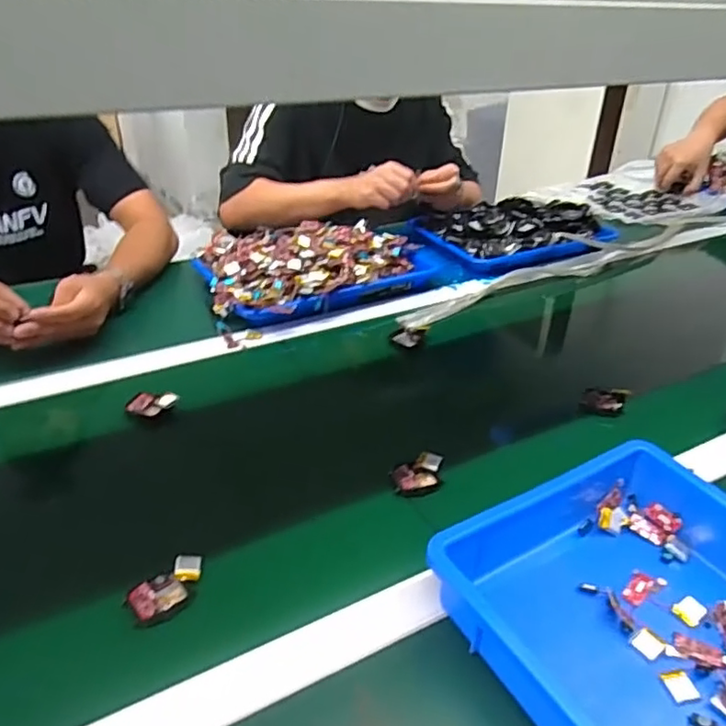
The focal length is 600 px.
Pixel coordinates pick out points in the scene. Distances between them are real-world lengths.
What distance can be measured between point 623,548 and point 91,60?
0.689m

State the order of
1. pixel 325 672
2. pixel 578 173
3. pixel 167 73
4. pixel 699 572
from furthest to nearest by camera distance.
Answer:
pixel 578 173
pixel 167 73
pixel 699 572
pixel 325 672

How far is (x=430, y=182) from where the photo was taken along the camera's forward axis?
1017mm

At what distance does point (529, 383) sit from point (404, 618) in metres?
1.956

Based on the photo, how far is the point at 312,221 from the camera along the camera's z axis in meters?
0.982

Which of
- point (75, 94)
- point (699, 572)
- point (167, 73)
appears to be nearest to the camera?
point (699, 572)

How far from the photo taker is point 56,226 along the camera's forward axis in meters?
1.058

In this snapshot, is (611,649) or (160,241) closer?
(611,649)

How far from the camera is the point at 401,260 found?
3.057 feet

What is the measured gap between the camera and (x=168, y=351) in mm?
758

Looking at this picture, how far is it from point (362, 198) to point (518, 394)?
4.898ft

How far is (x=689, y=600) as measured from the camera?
0.459m

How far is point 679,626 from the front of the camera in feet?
1.457

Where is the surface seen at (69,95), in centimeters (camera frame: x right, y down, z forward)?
(-29.0, -26.5, 59.1)

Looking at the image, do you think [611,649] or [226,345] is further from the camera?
[226,345]

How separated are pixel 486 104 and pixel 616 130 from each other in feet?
2.340

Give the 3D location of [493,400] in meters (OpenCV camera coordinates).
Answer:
(0.497, 0.142, 2.284)

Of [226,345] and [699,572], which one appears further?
[226,345]

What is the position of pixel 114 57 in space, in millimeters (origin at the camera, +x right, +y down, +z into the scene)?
(-264, -325, 635)

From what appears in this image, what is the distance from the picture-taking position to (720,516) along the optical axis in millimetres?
512

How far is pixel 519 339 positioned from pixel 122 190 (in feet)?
5.612

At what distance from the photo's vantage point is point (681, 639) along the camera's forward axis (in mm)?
435

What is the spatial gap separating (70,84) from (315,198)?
47.9 centimetres
